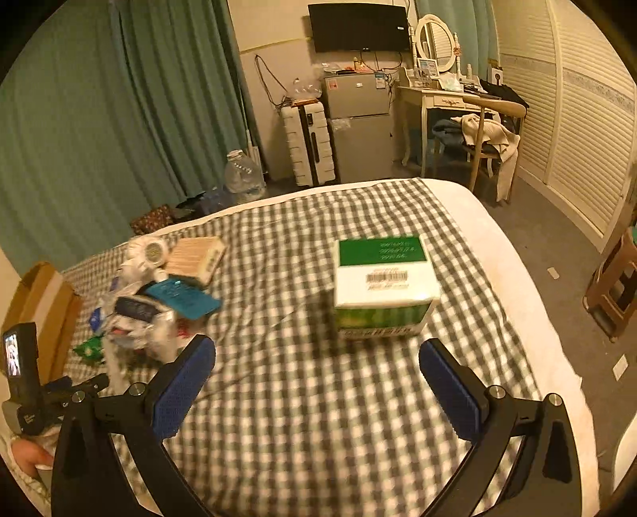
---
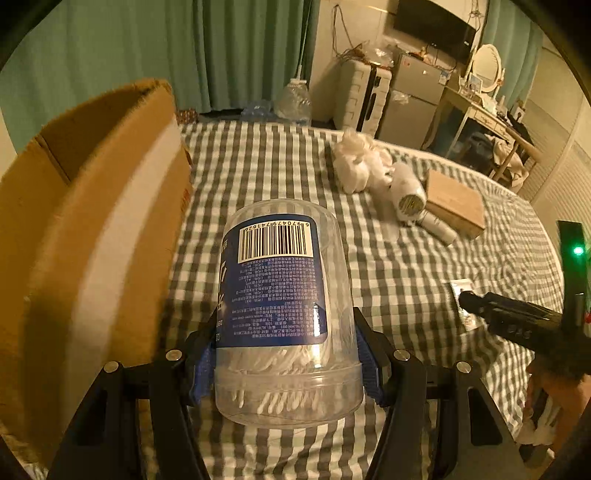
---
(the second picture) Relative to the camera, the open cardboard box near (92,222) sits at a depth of 7.8 centimeters.
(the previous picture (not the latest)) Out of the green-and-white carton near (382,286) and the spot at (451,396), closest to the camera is the spot at (451,396).
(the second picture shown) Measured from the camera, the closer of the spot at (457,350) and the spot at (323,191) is the spot at (457,350).
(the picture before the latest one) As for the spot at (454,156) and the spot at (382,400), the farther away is the spot at (454,156).
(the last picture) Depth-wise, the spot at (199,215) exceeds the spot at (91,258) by 16.3 centimeters.
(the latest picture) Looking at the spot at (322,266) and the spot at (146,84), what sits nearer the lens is the spot at (322,266).
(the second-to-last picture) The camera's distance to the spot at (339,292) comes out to 19.2 centimeters.
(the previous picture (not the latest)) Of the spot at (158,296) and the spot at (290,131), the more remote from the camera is the spot at (290,131).
